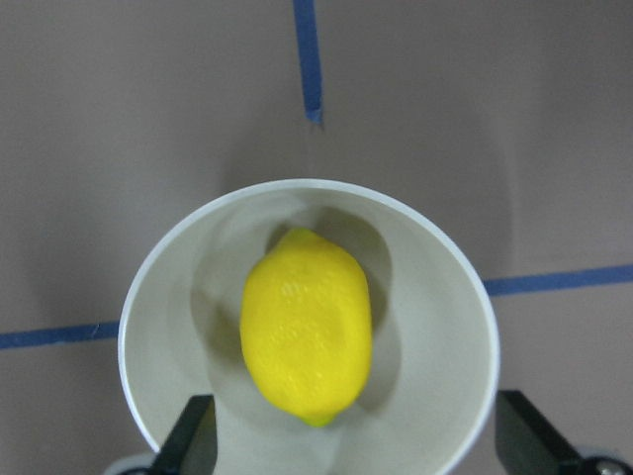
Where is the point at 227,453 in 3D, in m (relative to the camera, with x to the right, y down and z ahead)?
(-0.042, 0.100, 0.212)

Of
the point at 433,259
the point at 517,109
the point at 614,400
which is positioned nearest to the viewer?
the point at 433,259

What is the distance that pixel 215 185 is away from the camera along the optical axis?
0.779 ft

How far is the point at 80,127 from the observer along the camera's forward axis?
23.3 cm

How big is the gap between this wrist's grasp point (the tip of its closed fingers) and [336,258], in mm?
61

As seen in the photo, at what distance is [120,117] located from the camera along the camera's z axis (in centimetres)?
23.1

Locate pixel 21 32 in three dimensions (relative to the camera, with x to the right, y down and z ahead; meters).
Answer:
(-0.146, -0.101, 0.224)

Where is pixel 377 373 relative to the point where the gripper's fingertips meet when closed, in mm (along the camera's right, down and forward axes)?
(20, 17, 91)

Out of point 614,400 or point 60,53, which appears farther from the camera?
point 614,400

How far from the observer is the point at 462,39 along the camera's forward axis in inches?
8.47

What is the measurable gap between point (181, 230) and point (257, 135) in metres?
0.080

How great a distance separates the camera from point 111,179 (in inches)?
9.41

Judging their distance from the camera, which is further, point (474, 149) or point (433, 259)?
point (474, 149)

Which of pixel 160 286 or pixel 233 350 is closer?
pixel 160 286

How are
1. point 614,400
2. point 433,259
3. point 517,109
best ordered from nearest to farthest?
1. point 433,259
2. point 517,109
3. point 614,400

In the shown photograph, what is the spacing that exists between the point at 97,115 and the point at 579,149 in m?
0.240

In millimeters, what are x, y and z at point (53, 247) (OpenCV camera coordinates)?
(-144, 6, 249)

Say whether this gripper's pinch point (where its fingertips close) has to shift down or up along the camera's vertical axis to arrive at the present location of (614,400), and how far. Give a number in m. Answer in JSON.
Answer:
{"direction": "down", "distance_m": 0.033}

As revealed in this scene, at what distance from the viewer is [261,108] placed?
0.227m

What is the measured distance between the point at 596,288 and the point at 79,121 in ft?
0.919

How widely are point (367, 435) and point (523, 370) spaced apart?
0.312ft

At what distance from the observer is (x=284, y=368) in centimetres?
19.4

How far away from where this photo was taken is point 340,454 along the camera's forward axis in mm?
224

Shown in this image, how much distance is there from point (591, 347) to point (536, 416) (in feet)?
0.493

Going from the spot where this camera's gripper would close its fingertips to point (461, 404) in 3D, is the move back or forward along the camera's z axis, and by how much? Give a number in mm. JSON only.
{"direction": "forward", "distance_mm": 32}

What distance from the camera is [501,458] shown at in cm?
14.1

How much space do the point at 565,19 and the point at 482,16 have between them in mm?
38
